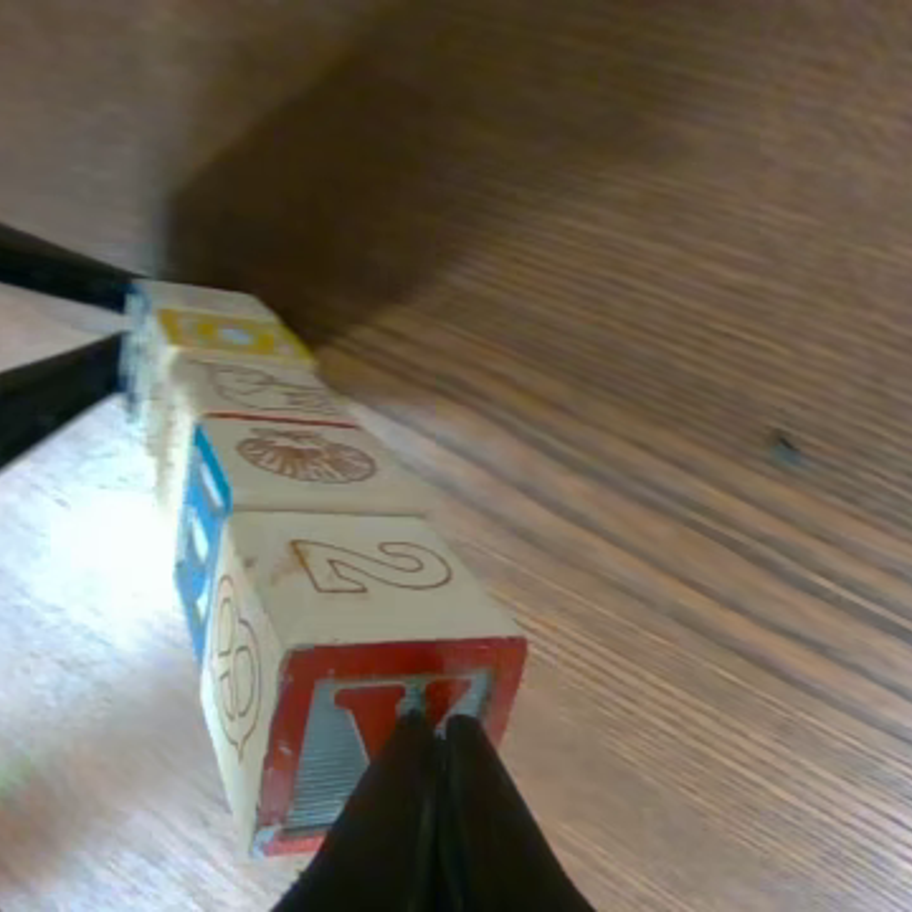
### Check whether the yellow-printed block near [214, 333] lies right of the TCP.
no

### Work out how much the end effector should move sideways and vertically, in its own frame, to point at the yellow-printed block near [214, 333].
In the gripper's own frame, pointing the fingers straight at the yellow-printed block near [214, 333] calls for a shift of 4.6 centimetres to the left and 2.2 centimetres up.

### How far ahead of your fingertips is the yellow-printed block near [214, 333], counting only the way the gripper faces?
For the fingertips to be even with the yellow-printed block near [214, 333], the arm must advance 9.6 centimetres.

